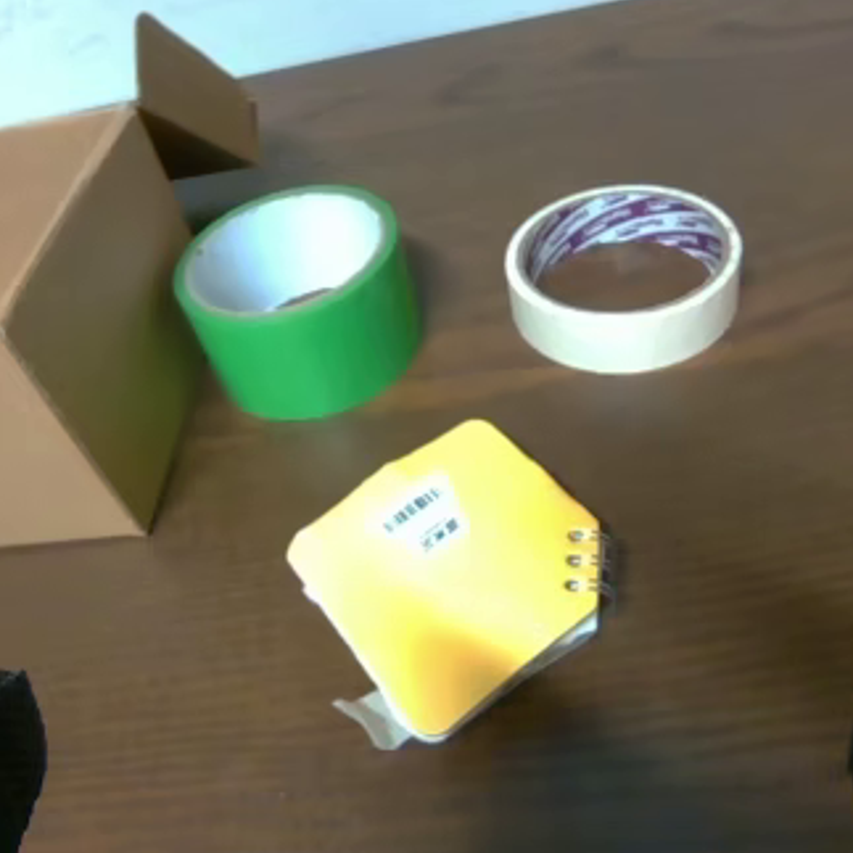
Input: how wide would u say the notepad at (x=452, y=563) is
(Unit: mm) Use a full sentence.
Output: The notepad at (x=452, y=563) has a width of 80 mm.
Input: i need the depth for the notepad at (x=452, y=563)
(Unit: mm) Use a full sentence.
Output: Looking through the camera, the notepad at (x=452, y=563) is about 251 mm away.
